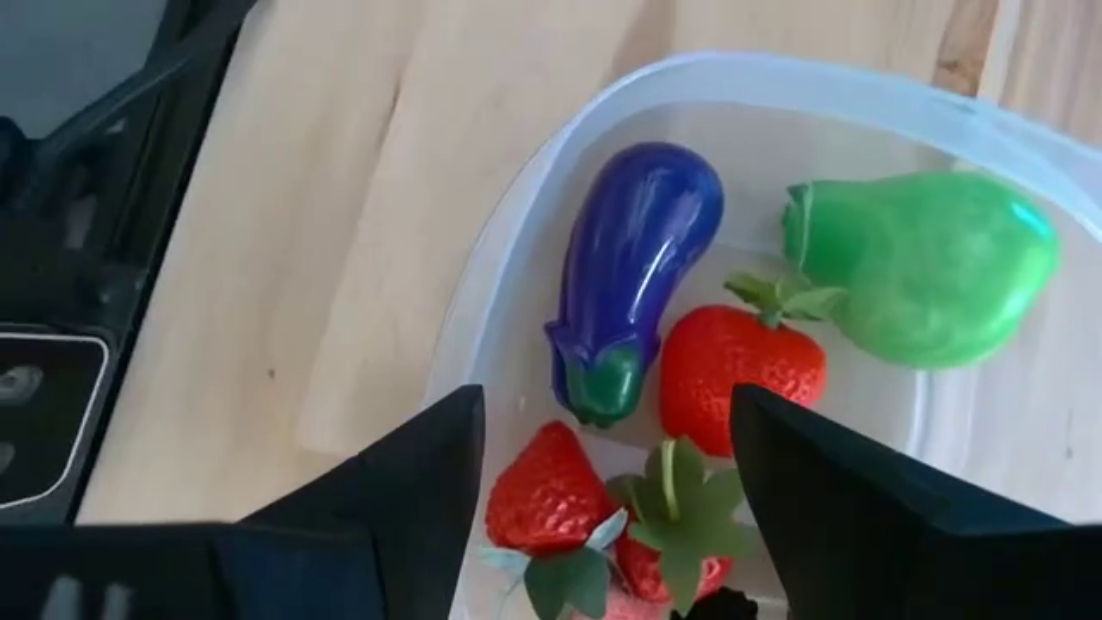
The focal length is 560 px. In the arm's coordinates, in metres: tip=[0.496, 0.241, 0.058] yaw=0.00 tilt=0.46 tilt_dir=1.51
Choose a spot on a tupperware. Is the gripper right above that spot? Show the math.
Tupperware: pixel (789, 121)
Where the gripper would land: (602, 401)
Offset right in the picture ≈ 0.061 m
Offset up in the picture ≈ 0.083 m
Picture right, in the arm's axes = (cos(yaw), sin(yaw)) = (cos(0.00), sin(0.00)) = (1.000, 0.000)
Picture up, in the arm's axes = (-sin(yaw), cos(yaw)) = (0.000, 1.000)
Move = offset right × picture right + offset up × picture up = 0.061 × (1.000, 0.000) + 0.083 × (0.000, 1.000) = (0.061, 0.083) m
Target = tip + move = (0.496, 0.241) + (0.061, 0.083) = (0.557, 0.324) m
Length of the move = √(0.061² + 0.083²) = 0.103 m
Lined up (within 0.02 m)? 0.103 ≥ 0.02, so no
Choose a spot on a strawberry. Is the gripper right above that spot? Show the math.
Strawberry: pixel (732, 345)
Where the gripper would land: (602, 401)
Offset right in the picture ≈ 0.032 m
Offset up in the picture ≈ 0.013 m
Picture right, in the arm's axes = (cos(yaw), sin(yaw)) = (cos(0.00), sin(0.00)) = (1.000, 0.000)
Picture up, in the arm's axes = (-sin(yaw), cos(yaw)) = (0.000, 1.000)
Move = offset right × picture right + offset up × picture up = 0.032 × (1.000, 0.000) + 0.013 × (0.000, 1.000) = (0.032, 0.013) m
Target = tip + move = (0.496, 0.241) + (0.032, 0.013) = (0.528, 0.254) m
Length of the move = √(0.032² + 0.013²) = 0.035 m
Lined up (within 0.02 m)? 0.035 ≥ 0.02, so no
